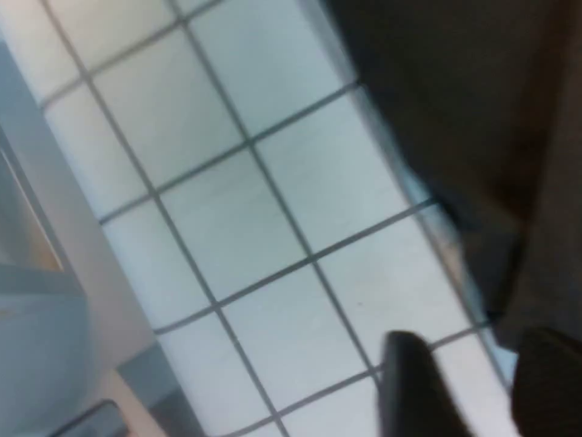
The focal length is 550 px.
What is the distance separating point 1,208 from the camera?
1.288 feet

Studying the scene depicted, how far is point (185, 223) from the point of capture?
0.680 ft

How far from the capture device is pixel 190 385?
0.216 meters

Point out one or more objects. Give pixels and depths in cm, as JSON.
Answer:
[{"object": "white checkered tablecloth", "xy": [246, 230], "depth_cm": 20.6}]

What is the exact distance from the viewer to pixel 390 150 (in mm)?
198

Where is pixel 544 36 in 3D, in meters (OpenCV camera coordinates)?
(0.085, -0.061, 0.191)

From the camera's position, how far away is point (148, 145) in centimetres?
20.5

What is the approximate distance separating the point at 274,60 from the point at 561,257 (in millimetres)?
120

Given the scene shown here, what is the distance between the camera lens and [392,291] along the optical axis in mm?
205

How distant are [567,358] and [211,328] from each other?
14.0cm

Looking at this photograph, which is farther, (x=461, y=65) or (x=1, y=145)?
(x=1, y=145)

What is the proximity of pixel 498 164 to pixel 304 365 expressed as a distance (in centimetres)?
10.2

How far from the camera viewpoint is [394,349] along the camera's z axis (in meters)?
0.102

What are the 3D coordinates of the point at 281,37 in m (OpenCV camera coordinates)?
(-0.003, -0.064, 0.197)

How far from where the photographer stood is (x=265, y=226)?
0.205 meters

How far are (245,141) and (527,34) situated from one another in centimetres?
10.2

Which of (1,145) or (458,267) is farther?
(1,145)
